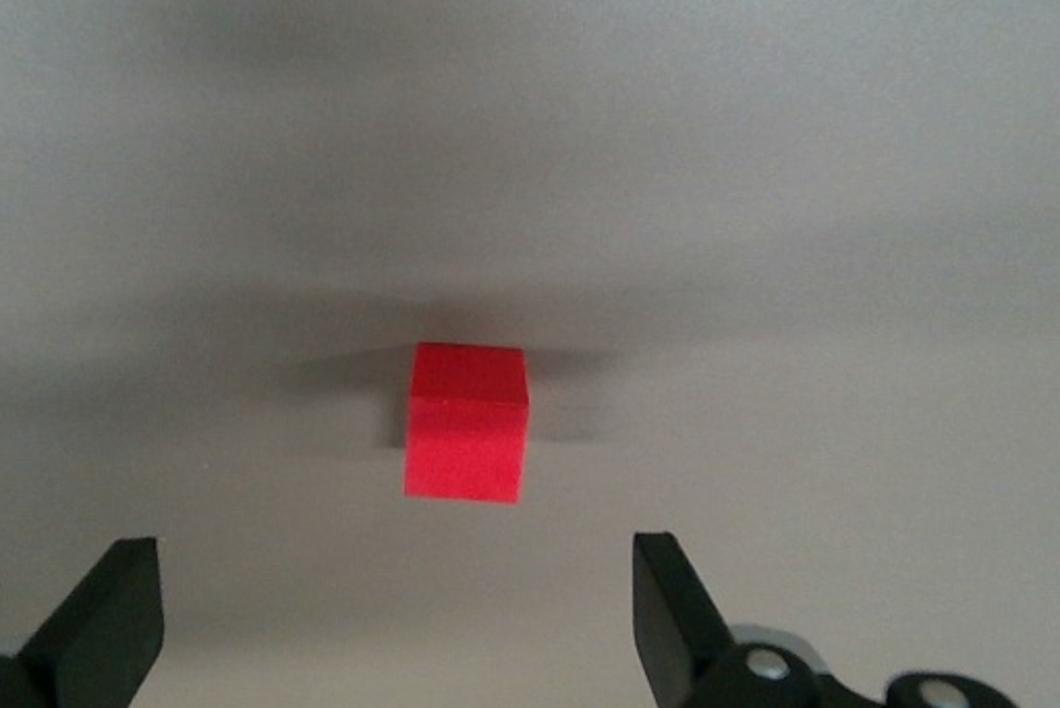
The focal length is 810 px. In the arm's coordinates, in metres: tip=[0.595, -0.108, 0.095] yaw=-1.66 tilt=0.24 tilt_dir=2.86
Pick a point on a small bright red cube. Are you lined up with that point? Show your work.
Small bright red cube: pixel (471, 387)
Going straight down, the gripper lands at: (428, 330)
Error right in the image: about 0.015 m
Error up in the image: about -0.007 m
Image right, in the arm's axes = (cos(yaw), sin(yaw)) = (cos(-1.66), sin(-1.66)) = (-0.089, -0.996)
Image up, in the arm's axes = (-sin(yaw), cos(yaw)) = (0.996, -0.089)
Move = error right * image right + error up * image up = 0.015 * (-0.089, -0.996) + (-0.007) * (0.996, -0.089) = (-0.008, -0.014) m
Target = tip + move = (0.595, -0.108) + (-0.008, -0.014) = (0.587, -0.122) m
Distance to move = sqrt((-0.008)^2 + (-0.014)^2) = 0.016 m
Lined up (within 0.02 m)? 0.016 < 0.02, so yes
